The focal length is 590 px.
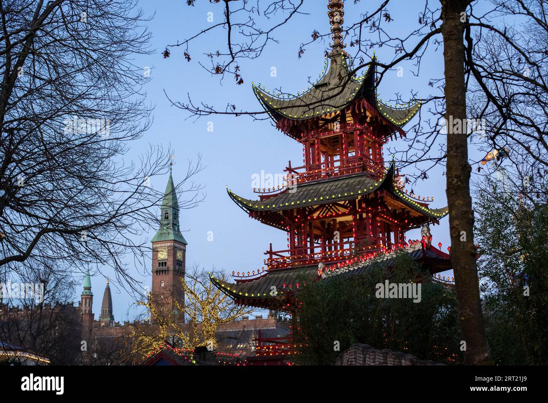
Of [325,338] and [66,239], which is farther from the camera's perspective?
[325,338]

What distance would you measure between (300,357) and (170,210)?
59.0 meters

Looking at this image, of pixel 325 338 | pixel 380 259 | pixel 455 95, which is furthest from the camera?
pixel 380 259

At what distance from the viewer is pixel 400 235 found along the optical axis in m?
26.2

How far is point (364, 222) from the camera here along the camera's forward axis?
77.9 feet

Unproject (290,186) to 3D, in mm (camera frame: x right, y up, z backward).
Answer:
(697, 643, -25219)

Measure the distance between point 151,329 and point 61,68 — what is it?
4081cm

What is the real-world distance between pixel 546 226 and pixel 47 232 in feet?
26.8

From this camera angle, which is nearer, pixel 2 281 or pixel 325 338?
pixel 2 281

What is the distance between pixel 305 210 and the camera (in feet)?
79.6

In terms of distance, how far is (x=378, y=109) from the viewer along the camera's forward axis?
25.4m

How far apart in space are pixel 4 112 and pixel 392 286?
9523mm

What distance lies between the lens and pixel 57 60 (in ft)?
30.3

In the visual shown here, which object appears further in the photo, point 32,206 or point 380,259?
point 380,259

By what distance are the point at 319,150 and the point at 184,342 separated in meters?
21.8

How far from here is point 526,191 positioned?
39.9ft

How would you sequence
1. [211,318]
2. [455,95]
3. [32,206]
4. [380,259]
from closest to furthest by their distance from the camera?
[455,95] < [32,206] < [380,259] < [211,318]

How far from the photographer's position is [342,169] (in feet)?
80.4

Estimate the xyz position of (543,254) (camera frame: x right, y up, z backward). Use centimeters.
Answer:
(454, -89, -988)

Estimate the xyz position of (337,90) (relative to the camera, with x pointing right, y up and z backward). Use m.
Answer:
(2.75, 4.83, -25.44)

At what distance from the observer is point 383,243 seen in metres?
23.9

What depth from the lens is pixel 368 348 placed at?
10258 mm

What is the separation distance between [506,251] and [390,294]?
3.80 meters
